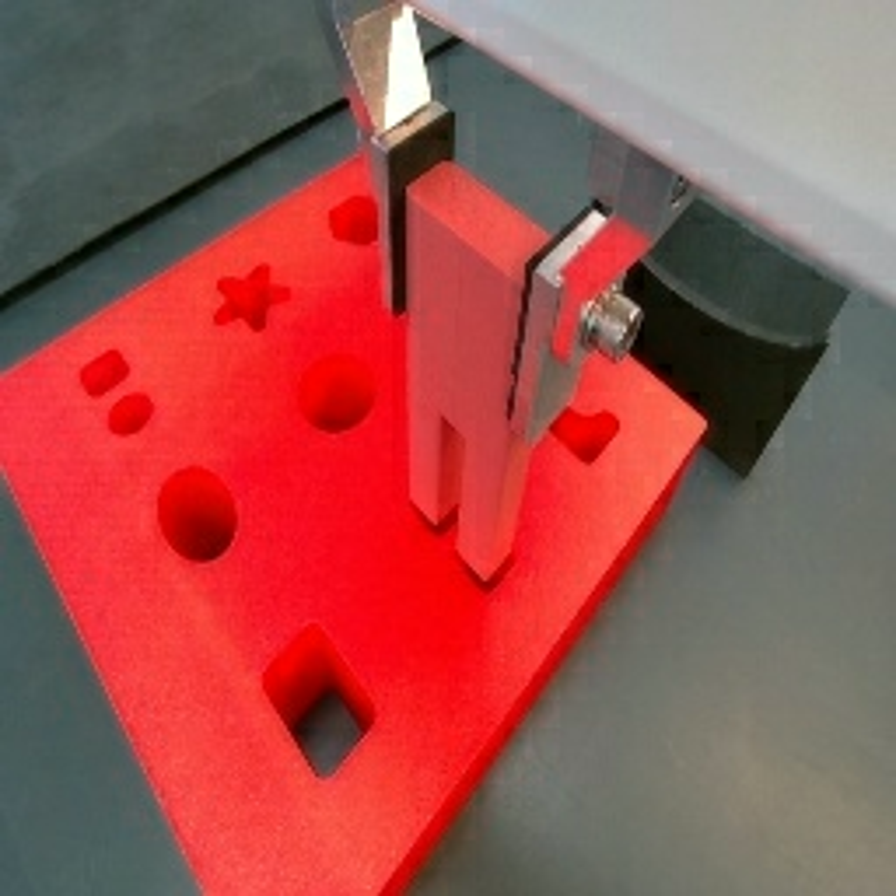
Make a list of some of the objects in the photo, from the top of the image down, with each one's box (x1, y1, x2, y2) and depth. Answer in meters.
1. red board with holes: [0, 161, 704, 896]; 0.207 m
2. black curved block: [626, 203, 847, 476]; 0.256 m

